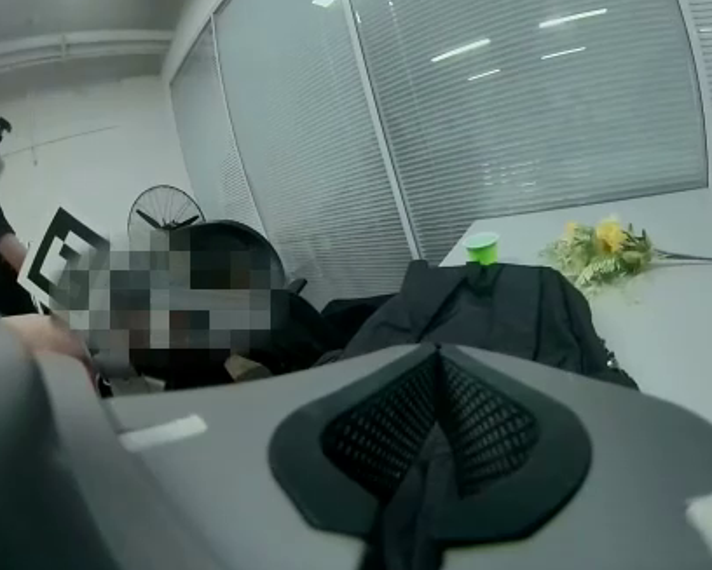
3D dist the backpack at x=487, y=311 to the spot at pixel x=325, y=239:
1.142 m
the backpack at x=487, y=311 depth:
0.337 m
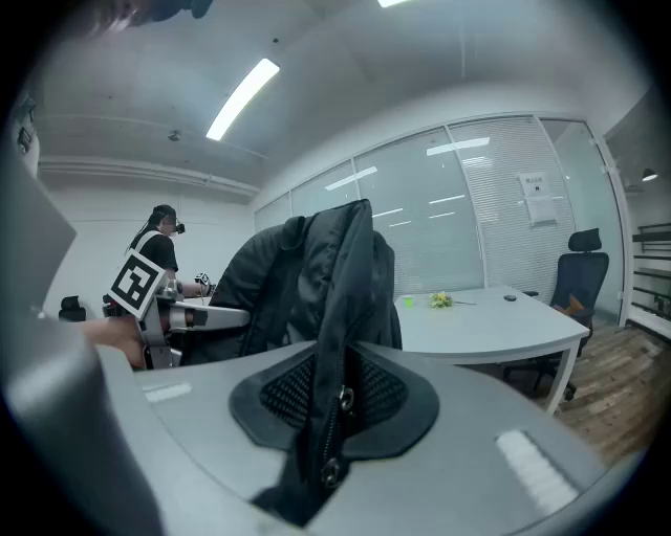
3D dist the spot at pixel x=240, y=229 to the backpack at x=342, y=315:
3.233 m
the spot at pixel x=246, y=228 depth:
2.777 m
